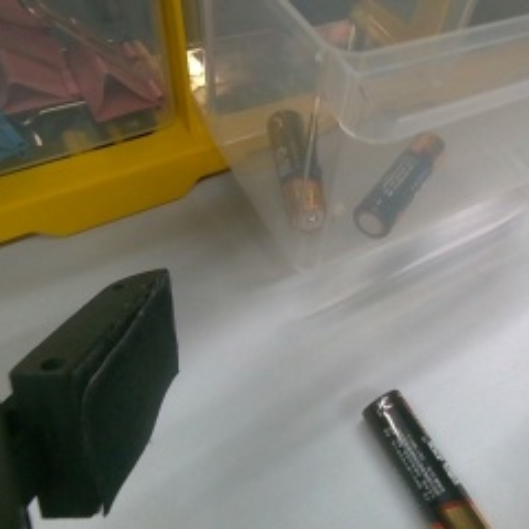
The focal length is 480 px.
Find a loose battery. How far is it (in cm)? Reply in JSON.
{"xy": [422, 461], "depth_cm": 13.8}
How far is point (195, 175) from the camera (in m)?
0.191
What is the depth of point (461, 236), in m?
0.206
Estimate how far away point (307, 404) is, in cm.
15.6
